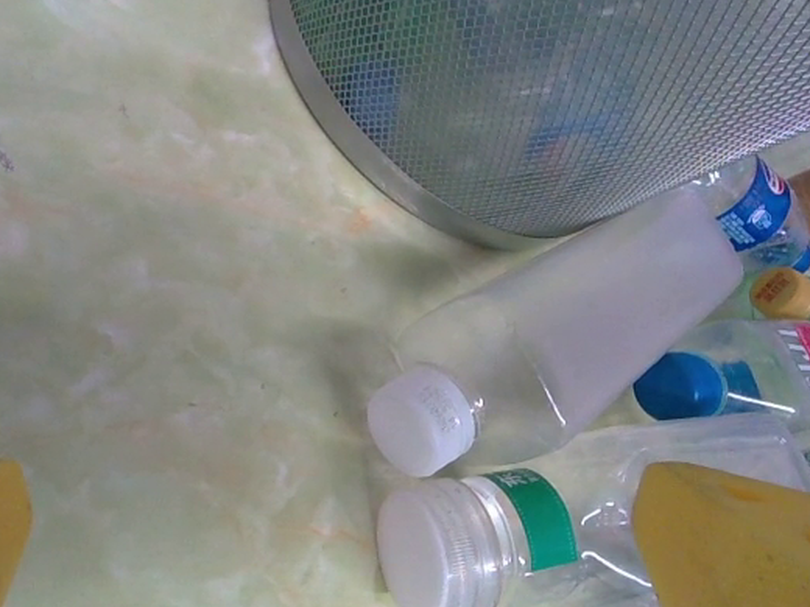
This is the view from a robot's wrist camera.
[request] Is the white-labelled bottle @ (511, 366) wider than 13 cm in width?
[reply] no
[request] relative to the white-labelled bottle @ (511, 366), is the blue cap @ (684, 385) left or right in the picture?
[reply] right
